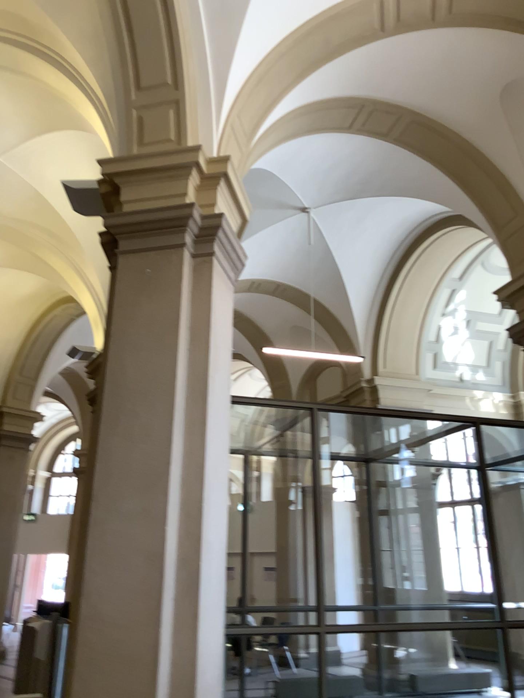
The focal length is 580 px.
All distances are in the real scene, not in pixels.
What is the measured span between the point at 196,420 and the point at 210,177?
1.99 metres

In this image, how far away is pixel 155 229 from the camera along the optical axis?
177 inches

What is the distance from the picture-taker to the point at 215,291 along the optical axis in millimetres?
4594

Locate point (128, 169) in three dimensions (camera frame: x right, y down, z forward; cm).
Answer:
(-108, -143, 464)

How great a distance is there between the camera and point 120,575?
3.62 m

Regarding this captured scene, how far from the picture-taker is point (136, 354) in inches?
163

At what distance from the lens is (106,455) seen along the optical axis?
3.95 meters

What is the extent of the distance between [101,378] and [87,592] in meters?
1.43

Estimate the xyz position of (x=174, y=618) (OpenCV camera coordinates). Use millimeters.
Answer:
(-548, 1686, 3586)

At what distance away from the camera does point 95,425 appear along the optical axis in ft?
13.4

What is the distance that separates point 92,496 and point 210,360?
1.25 metres

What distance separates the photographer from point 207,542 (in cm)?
380

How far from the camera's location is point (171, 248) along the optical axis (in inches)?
175

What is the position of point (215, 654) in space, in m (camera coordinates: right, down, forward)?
(-0.30, 1.95, 3.66)

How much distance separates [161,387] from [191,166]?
6.01 feet

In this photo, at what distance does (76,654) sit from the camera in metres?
3.55
